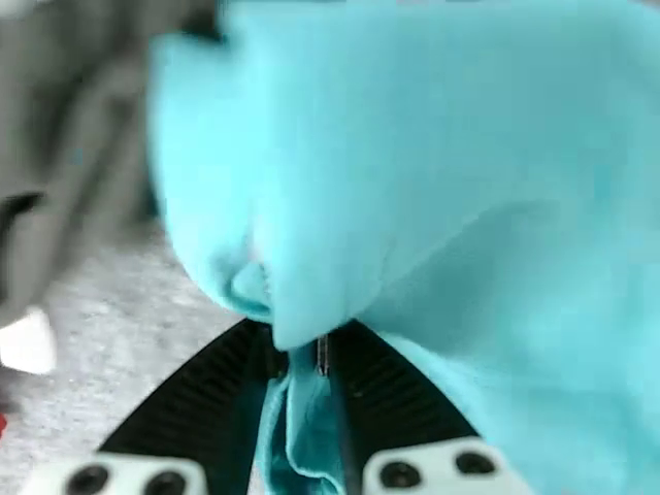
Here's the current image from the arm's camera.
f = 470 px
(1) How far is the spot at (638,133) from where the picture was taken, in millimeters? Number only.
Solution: 92
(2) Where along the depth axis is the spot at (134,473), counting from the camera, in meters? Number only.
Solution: 0.072
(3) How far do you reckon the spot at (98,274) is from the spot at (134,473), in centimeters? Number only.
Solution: 4.9
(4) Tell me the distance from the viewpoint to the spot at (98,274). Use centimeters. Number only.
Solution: 10.5
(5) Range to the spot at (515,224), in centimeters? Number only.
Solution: 10.7
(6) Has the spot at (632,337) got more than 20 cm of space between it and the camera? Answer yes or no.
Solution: No.
